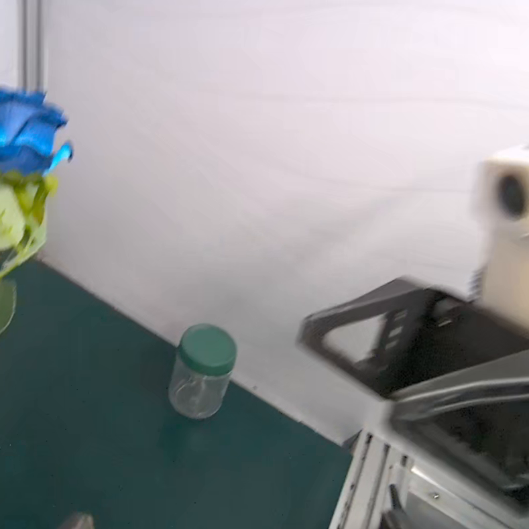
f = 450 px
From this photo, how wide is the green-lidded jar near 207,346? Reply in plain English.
Just about 3.1 inches.
